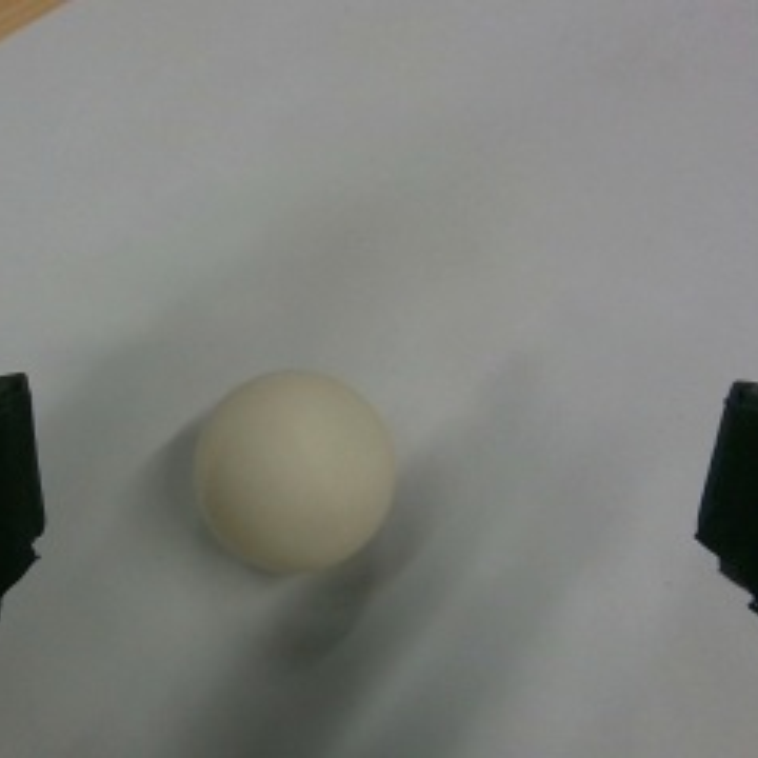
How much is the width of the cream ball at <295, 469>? about 3.8 centimeters
